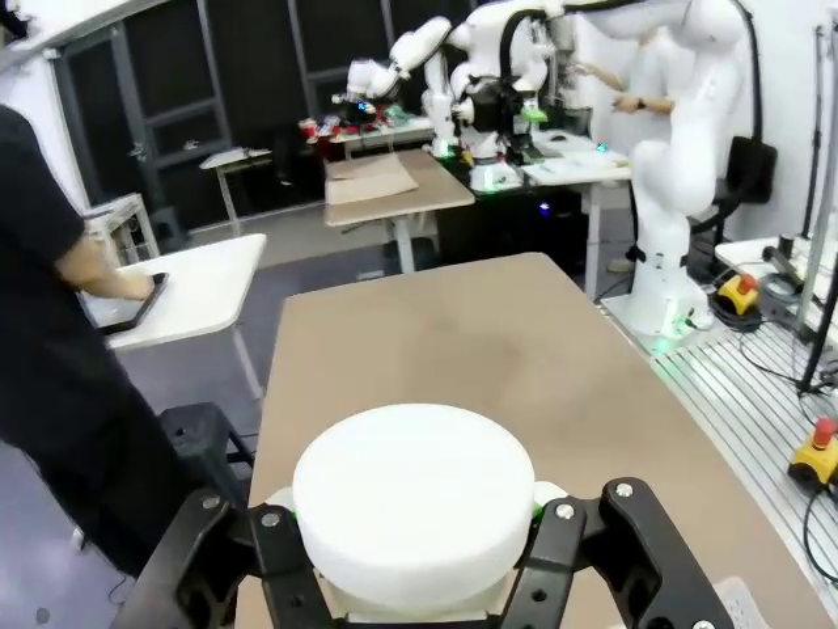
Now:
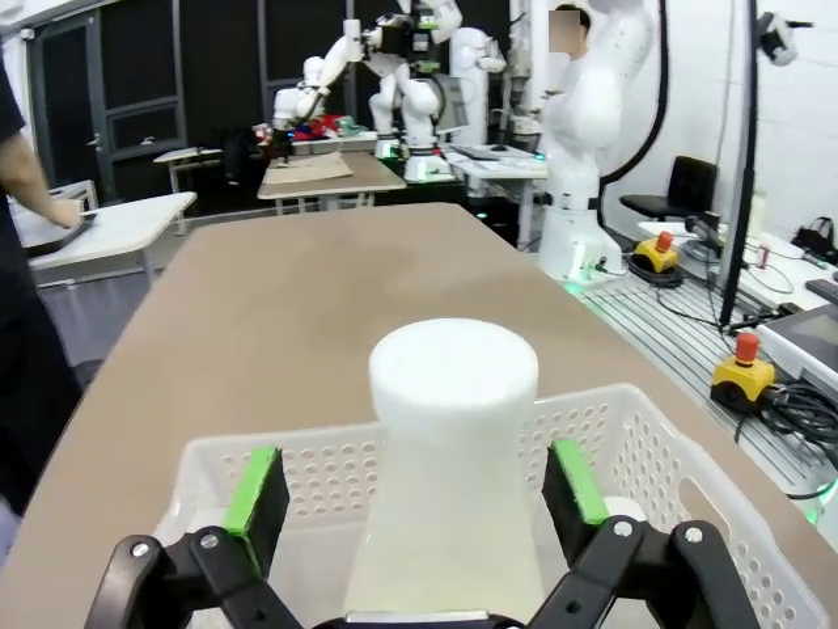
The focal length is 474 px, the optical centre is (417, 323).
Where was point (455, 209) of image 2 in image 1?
[544, 262]
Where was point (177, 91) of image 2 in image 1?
[215, 92]
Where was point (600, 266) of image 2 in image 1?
[689, 320]
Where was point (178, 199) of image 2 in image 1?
[251, 248]
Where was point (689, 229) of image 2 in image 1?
[766, 259]
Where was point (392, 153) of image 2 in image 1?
[450, 152]
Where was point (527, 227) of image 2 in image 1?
[596, 228]
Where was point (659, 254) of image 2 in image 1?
[740, 297]
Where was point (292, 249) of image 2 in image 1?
[398, 342]
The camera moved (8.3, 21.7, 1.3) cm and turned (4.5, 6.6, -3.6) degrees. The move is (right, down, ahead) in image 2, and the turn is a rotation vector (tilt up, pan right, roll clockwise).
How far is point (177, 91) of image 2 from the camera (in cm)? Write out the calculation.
In image 1: (215, 92)
Lens distortion: too large to triangulate
Estimated depth: about 386.3 cm
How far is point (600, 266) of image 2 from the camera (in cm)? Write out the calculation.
In image 1: (689, 320)
Lens distortion: too large to triangulate
Estimated depth: about 95.4 cm
